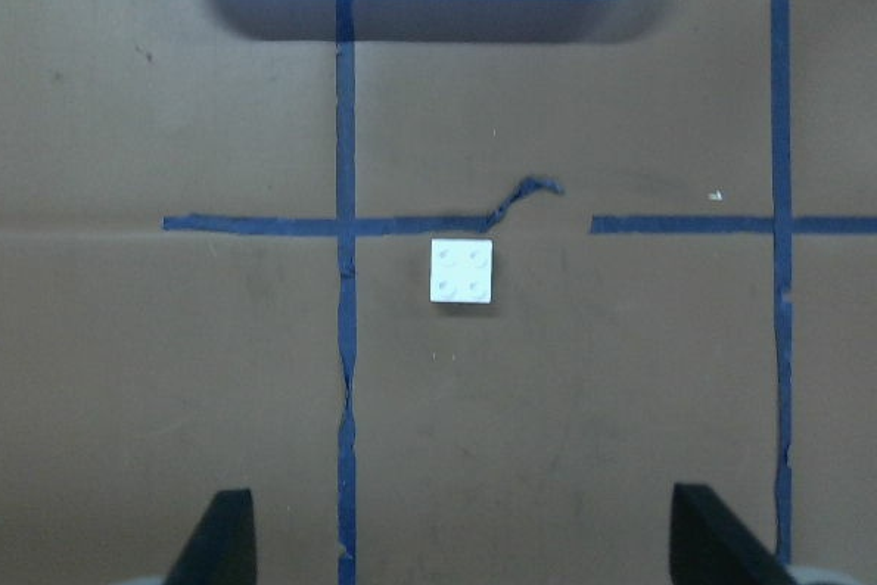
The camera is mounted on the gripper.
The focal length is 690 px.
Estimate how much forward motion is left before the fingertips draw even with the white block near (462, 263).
The white block near (462, 263): 20.0cm.
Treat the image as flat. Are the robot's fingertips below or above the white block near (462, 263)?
In the image, the robot's fingertips are below the white block near (462, 263).
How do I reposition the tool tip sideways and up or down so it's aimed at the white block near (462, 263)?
About 1.5cm to the right and 3.2cm up.
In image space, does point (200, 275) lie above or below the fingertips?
In the shot, point (200, 275) is above the fingertips.
